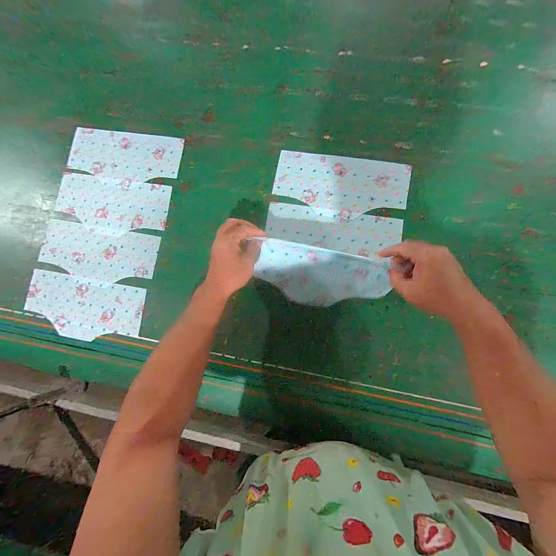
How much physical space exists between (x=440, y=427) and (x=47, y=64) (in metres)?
1.366

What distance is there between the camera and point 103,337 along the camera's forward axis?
53.8 cm

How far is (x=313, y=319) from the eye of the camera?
19.77 inches

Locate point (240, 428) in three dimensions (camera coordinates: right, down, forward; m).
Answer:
(-0.077, 0.314, 0.494)

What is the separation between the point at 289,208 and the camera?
0.525 m

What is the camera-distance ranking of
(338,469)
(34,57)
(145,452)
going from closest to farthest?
(145,452)
(338,469)
(34,57)

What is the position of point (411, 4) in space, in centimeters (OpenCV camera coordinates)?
(29.4, -60.5, 52.5)

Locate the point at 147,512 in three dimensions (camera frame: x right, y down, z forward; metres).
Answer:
(-0.142, 0.255, 0.259)

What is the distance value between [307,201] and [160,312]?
0.410 meters

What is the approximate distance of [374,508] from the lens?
0.263m

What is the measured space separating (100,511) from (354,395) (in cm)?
42.9

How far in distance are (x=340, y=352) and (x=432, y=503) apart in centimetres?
24.9

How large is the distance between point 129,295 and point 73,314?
0.450 feet

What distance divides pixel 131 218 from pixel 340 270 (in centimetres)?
49.1

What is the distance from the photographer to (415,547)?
21.9cm

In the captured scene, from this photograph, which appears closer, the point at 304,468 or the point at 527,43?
the point at 304,468

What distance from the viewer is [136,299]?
53.9 centimetres

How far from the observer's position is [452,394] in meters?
0.435

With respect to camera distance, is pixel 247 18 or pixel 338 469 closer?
pixel 338 469

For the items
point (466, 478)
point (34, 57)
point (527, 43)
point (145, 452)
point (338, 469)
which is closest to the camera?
point (145, 452)

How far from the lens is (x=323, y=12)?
52.1 cm

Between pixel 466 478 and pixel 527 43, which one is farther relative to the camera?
pixel 527 43

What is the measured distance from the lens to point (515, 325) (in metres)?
0.523
